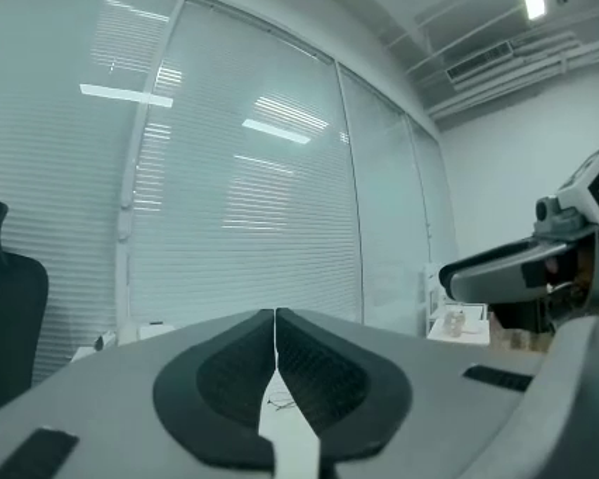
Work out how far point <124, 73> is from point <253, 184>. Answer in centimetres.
67.2 centimetres.
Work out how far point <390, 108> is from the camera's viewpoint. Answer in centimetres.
180.0 centimetres.
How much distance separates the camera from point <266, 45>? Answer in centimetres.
89.8 centimetres.
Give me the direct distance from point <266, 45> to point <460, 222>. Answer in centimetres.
324.2 centimetres.
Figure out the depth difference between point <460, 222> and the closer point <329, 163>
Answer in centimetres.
164.4 centimetres.
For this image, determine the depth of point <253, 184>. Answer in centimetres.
80.1 centimetres.
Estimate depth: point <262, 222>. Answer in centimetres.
81.5 centimetres.
